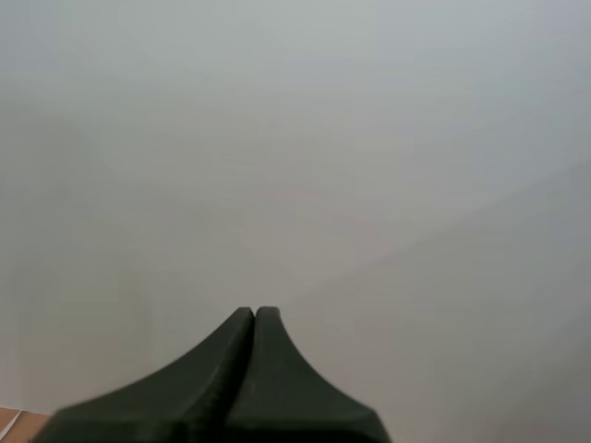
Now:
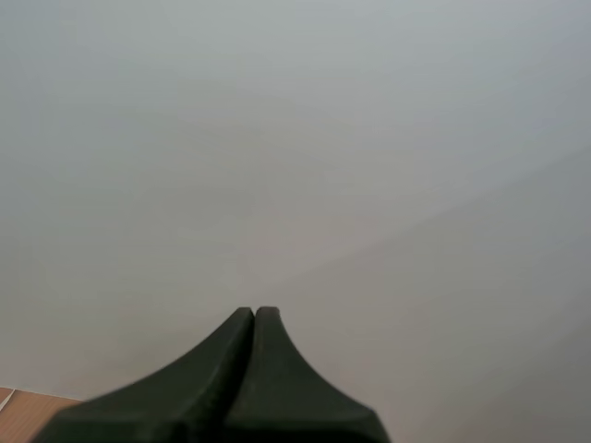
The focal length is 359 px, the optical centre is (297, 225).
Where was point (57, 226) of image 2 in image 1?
[64, 247]
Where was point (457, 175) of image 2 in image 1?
[458, 190]
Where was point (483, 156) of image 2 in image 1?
[483, 171]
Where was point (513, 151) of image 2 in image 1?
[513, 165]
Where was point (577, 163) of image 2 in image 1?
[577, 176]
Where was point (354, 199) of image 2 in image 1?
[356, 216]
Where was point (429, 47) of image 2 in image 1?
[427, 67]
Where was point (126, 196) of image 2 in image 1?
[131, 216]
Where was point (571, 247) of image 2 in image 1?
[575, 259]
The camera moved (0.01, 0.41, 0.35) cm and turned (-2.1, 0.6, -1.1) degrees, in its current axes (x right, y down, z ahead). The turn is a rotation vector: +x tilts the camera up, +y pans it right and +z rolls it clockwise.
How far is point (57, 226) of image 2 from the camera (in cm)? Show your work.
Match in image 1: (64, 247)
Lens distortion: small
Without the rotation = (64, 247) rotated by (2.1, -0.6, 1.1) degrees = (59, 229)
Parallax in y = 229 - 226 = 3 px, too small to triangulate
Estimated depth: about 41.5 cm
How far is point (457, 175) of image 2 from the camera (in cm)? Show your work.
Match in image 1: (458, 190)
Lens distortion: small
Without the rotation = (458, 190) rotated by (2.1, -0.6, 1.1) degrees = (455, 180)
Parallax in y = 180 - 175 = 5 px, too small to triangulate
Estimated depth: about 33.4 cm
